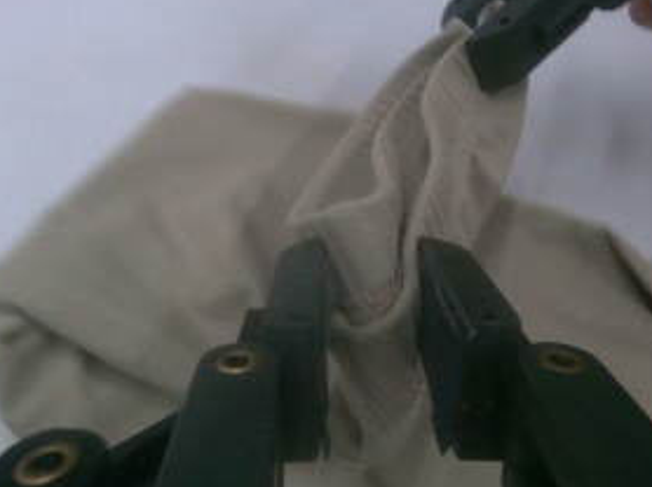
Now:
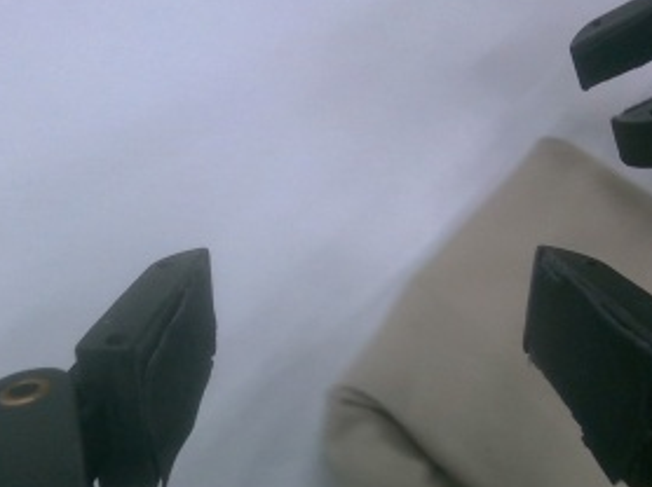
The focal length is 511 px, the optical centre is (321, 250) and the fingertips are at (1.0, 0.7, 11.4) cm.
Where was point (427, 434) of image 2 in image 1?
[88, 341]
